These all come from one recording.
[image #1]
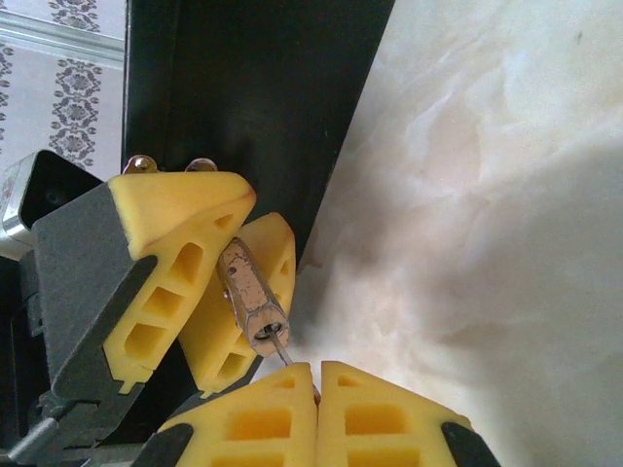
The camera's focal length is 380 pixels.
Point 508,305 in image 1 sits 8.6 cm from the camera.
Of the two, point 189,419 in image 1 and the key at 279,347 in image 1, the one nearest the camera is point 189,419 in image 1.
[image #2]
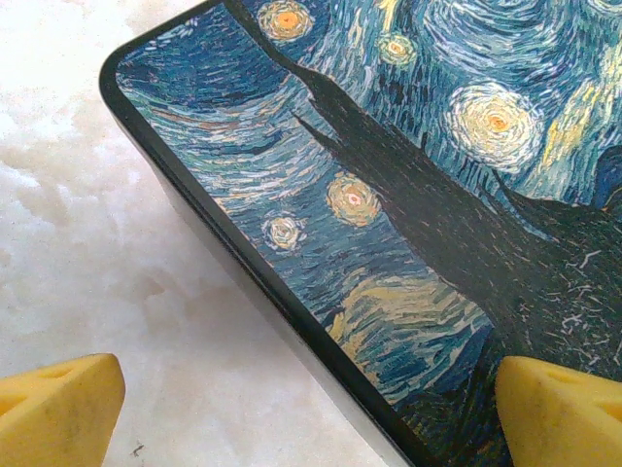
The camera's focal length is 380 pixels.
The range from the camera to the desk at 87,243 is 17.6 cm.
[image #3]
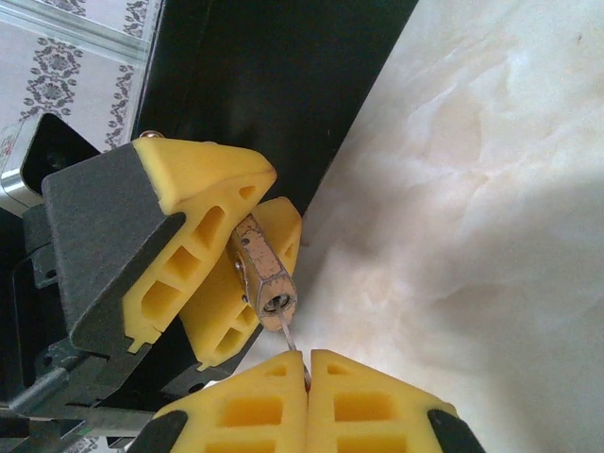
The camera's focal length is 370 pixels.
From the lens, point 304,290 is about 17.9 cm away.
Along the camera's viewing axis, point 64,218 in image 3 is 10.2 cm out.
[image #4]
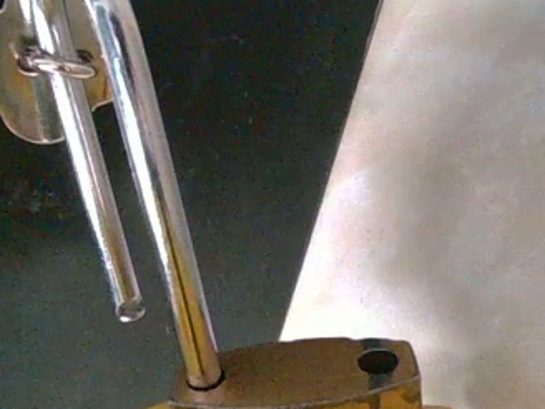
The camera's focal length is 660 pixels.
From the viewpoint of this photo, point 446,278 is 10.6 cm away.
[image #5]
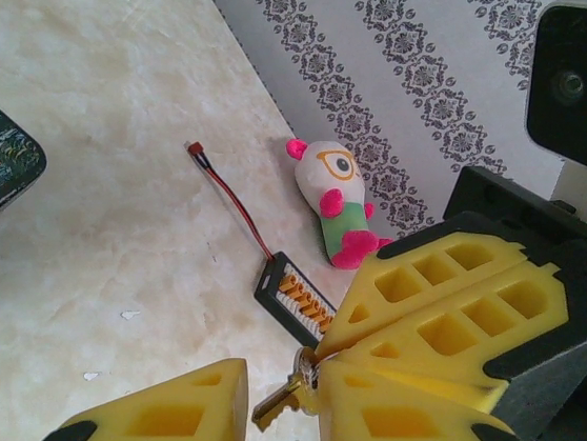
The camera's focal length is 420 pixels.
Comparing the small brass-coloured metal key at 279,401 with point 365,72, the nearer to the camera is the small brass-coloured metal key at 279,401.
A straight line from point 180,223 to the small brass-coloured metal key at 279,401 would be 30.0 cm long.
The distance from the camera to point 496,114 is 62.2 cm.
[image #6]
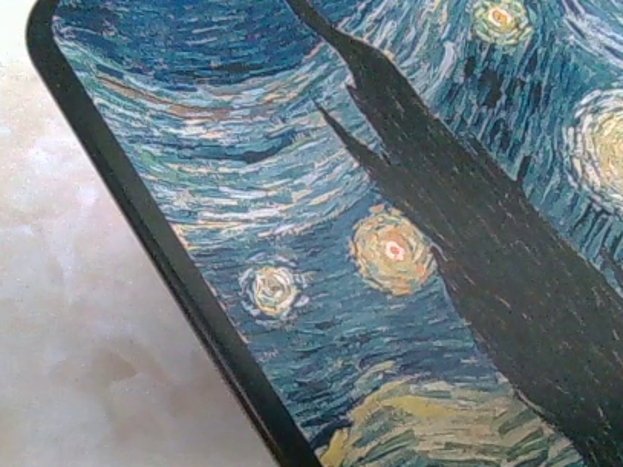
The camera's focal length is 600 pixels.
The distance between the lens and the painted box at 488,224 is 11.0 cm.
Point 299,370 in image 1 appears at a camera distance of 8.4 cm.
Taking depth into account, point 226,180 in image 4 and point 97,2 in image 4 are 4.5 cm apart.
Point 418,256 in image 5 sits 12.2 cm from the camera.
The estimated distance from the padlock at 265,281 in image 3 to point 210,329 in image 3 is 3.6 cm.
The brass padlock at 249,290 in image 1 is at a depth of 10.7 cm.
